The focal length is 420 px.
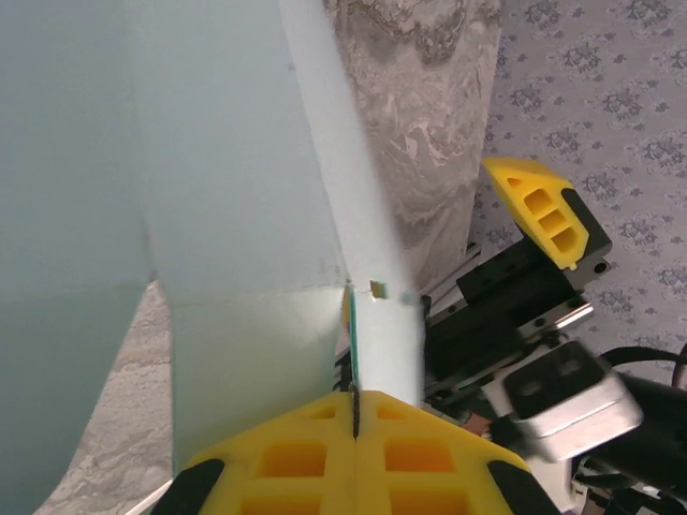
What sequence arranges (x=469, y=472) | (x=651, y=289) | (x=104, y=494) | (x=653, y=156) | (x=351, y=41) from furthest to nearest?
(x=651, y=289) → (x=653, y=156) → (x=351, y=41) → (x=104, y=494) → (x=469, y=472)

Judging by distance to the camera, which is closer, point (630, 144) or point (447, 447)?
point (447, 447)

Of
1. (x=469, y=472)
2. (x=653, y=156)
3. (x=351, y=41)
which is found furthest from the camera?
(x=653, y=156)

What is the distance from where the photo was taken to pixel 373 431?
0.232ft

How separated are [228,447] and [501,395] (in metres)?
0.162

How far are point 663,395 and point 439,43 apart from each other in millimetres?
380

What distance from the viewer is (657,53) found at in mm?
529

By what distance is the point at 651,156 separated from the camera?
563 millimetres

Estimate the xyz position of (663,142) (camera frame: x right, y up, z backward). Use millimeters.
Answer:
(417, 154, -551)

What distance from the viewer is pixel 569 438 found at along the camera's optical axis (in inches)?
6.94

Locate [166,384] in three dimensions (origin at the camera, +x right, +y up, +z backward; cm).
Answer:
(-11.8, -8.2, -27.3)

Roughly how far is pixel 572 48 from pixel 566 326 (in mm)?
520

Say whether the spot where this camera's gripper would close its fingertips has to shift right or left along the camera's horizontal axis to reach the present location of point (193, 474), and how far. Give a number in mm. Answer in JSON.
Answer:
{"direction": "left", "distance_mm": 23}

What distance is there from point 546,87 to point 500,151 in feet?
0.363

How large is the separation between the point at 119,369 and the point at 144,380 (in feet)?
0.066

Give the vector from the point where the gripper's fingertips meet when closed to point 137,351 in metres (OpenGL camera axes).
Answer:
(-0.127, -0.020, -0.156)

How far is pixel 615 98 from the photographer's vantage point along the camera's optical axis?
1.857 ft

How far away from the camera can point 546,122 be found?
2.036 ft

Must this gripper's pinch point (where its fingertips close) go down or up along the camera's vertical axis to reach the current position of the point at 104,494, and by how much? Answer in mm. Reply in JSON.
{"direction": "down", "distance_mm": 110}

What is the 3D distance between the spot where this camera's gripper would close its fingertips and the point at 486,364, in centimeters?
15.0

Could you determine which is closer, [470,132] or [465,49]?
[465,49]

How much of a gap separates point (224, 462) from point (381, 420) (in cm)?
2.8

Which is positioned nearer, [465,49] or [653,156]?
[465,49]

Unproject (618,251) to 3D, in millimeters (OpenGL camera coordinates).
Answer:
(400, 10, -618)

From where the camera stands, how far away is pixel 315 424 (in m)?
0.074

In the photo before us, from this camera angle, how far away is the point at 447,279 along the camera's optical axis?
0.660 meters

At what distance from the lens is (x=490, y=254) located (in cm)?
74.4
